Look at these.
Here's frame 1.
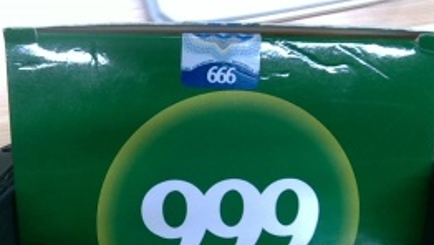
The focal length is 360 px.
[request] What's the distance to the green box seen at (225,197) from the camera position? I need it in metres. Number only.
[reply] 0.073
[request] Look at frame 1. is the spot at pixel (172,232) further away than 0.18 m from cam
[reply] no
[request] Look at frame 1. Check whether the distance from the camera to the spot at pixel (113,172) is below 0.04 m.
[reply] no
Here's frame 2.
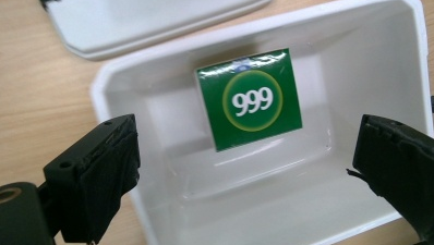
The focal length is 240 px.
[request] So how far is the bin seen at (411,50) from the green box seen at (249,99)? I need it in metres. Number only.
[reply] 0.139
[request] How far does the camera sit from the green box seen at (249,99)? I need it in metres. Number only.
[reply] 0.209
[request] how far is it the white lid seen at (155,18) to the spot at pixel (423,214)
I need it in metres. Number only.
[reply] 0.253
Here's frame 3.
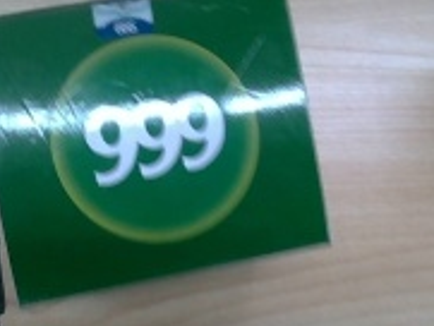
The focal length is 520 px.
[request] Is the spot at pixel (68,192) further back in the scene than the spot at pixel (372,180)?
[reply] no
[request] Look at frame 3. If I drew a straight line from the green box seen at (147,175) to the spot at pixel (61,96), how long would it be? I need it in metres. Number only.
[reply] 0.030
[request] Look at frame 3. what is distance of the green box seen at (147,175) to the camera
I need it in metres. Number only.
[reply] 0.135
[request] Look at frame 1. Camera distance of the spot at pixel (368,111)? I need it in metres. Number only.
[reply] 0.077
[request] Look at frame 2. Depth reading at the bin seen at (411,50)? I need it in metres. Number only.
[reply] 0.189
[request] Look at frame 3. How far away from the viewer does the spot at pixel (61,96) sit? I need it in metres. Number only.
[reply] 0.133
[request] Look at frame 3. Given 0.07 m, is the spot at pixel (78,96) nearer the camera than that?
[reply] no
